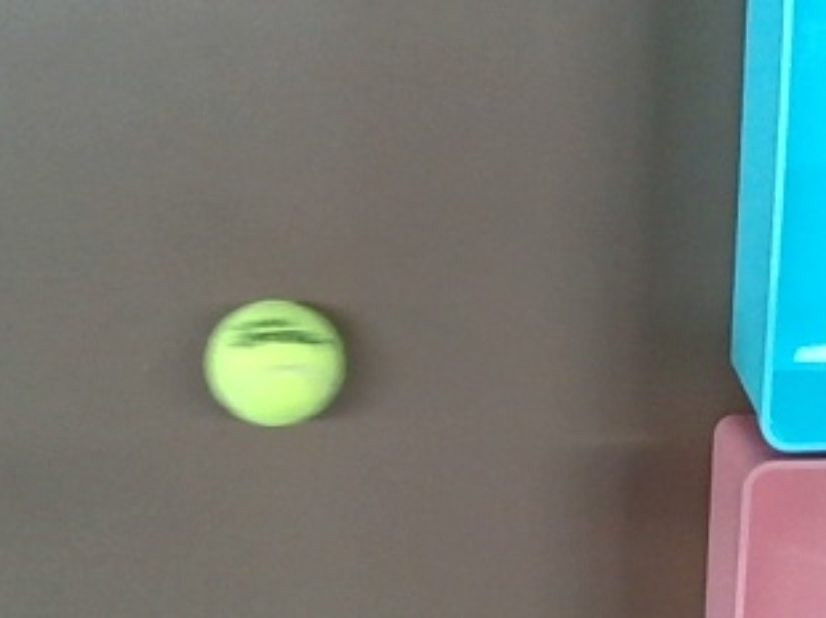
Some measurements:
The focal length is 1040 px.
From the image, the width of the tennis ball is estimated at eight centimetres.
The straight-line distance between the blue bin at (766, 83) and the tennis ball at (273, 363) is twenty-eight centimetres.
